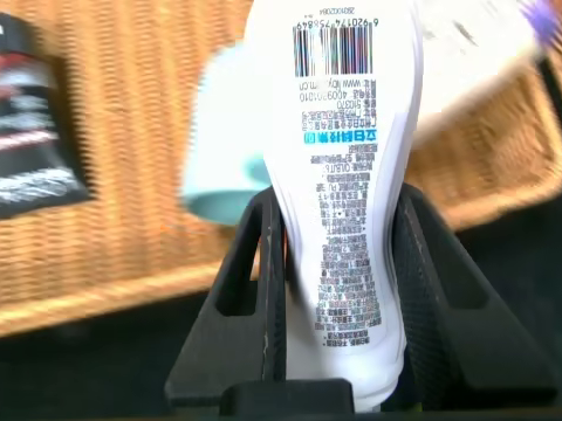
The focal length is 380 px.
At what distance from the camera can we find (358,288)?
107mm

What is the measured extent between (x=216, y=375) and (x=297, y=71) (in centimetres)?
7.4

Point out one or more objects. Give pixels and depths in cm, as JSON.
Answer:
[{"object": "black tube", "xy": [12, 129], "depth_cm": 25.8}]

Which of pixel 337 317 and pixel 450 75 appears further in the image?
pixel 450 75

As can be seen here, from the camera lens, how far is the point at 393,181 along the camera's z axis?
103 mm

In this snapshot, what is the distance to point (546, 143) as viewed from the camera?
216 millimetres

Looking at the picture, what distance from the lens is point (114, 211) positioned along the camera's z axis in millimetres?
274

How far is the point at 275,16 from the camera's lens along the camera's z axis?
9.9cm

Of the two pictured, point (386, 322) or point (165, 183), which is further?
point (165, 183)

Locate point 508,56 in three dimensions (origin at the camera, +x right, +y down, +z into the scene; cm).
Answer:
(12.2, -8.2, 19.3)

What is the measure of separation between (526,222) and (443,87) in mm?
132

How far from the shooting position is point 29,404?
24.9cm

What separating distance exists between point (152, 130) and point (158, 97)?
27 mm

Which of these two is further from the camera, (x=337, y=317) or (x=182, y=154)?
(x=182, y=154)

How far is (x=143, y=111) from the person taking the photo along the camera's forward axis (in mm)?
291

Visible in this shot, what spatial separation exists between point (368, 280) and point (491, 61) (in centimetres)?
16.1

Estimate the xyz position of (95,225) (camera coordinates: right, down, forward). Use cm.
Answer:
(-12.9, 1.0, 27.2)

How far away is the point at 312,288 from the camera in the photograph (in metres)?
0.11
